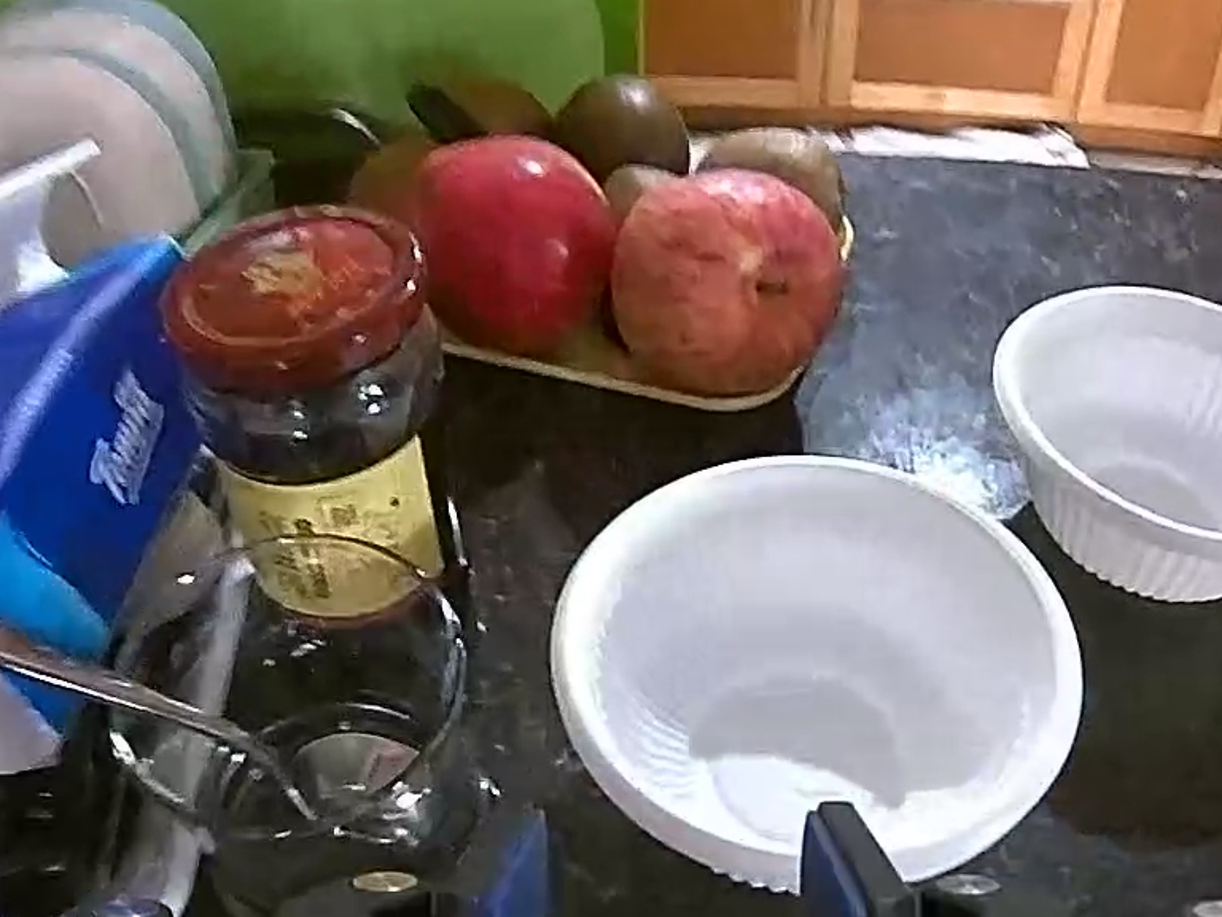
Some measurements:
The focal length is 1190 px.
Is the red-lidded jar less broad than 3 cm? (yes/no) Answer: No
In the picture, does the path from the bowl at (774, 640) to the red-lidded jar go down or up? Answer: up
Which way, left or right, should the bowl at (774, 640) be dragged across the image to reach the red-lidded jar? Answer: left
